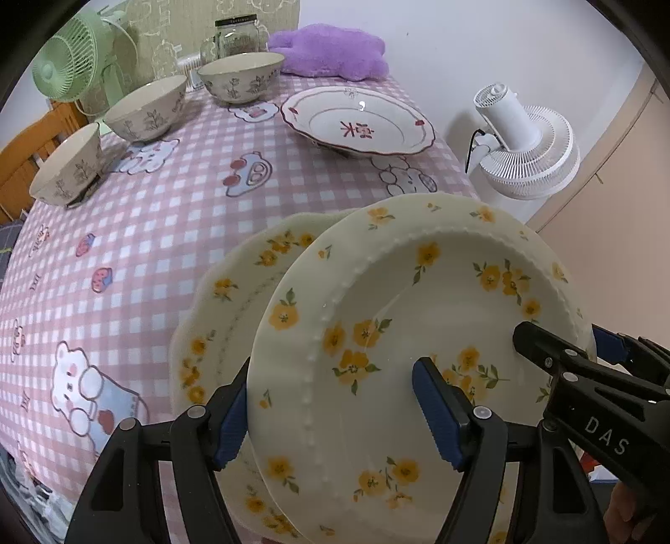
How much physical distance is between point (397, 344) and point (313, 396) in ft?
0.170

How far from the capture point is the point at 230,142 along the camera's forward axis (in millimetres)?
241

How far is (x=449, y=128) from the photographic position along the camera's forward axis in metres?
0.569

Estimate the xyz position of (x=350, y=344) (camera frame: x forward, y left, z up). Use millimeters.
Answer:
(112, -6, -23)

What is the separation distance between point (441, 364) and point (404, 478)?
63 millimetres

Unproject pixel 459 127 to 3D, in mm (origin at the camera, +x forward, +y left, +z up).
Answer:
(564, -350, 472)

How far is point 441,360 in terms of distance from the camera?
124mm

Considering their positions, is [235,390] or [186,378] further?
[186,378]

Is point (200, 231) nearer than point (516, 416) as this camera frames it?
No

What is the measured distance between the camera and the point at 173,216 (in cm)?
19.2

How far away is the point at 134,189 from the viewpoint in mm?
201

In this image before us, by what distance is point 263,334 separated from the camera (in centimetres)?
9.6

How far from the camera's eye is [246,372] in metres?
0.096

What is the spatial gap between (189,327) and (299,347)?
0.071m

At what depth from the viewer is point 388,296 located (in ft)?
0.401

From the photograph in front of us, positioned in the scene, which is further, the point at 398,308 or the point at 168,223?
the point at 168,223

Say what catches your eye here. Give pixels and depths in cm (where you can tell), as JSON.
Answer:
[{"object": "yellow-flowered plate", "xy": [411, 317], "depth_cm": 12.7}, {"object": "glass jar", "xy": [236, 35]}, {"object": "desk", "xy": [167, 218], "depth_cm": 19.1}, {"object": "purple plush cushion", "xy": [330, 50]}, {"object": "small green fan", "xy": [70, 62]}]

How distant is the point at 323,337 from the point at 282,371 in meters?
0.021
